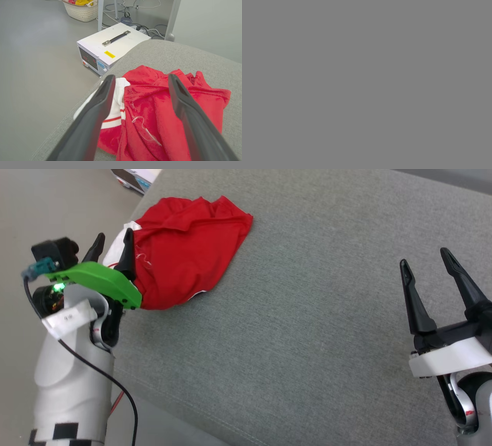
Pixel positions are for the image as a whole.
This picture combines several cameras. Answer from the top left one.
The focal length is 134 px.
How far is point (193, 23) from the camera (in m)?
0.59
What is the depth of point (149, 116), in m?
0.16
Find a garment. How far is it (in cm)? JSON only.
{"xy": [153, 112], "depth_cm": 16.2}
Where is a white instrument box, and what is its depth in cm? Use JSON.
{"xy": [110, 45], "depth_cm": 69.2}
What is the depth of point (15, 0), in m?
1.51
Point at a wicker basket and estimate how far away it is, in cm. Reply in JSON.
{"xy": [81, 7], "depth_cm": 107.4}
